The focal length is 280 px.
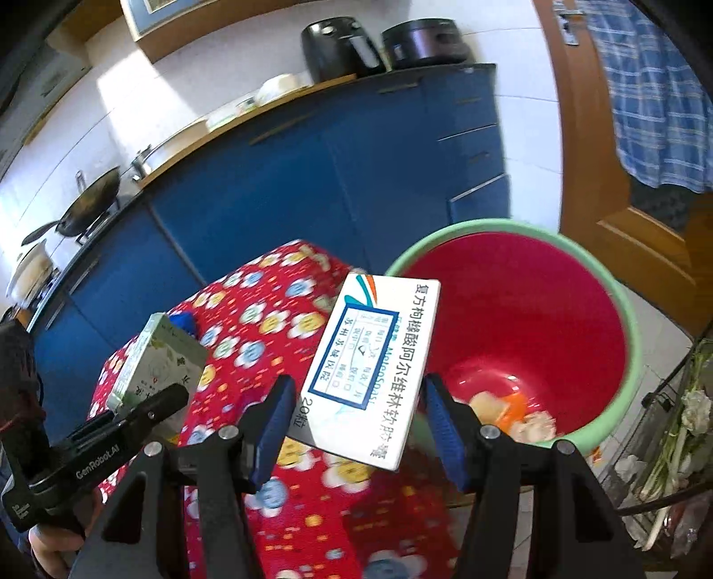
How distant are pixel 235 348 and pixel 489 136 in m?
1.131

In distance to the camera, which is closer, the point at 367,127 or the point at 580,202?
the point at 367,127

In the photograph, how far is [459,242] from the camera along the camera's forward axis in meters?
0.282

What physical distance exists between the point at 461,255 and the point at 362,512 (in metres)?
0.265

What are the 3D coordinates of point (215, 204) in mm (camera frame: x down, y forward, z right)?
(-217, 597, -349)

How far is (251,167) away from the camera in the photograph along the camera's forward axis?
1.964 feet

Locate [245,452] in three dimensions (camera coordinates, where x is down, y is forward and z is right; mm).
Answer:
(48, 67, -34)

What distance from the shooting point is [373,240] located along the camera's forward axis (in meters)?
0.882

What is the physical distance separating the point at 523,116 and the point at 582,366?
1.026 m

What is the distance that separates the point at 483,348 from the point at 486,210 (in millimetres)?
911

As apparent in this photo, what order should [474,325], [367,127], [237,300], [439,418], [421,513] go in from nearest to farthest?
[439,418]
[421,513]
[474,325]
[237,300]
[367,127]

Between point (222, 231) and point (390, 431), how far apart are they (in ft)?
2.244

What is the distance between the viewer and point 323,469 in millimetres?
170

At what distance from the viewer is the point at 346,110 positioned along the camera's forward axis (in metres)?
0.630

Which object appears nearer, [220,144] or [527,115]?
[220,144]

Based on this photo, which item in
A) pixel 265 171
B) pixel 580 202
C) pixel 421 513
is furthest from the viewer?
pixel 580 202

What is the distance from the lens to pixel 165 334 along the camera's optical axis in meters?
0.163

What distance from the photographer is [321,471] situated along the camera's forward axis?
6.66 inches

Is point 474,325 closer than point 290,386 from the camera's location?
No

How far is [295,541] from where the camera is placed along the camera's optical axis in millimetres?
129

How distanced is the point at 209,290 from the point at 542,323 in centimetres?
52.1

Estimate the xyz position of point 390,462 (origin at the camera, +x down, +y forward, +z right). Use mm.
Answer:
(64, 87, 13)

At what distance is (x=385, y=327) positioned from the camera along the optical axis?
0.120 meters
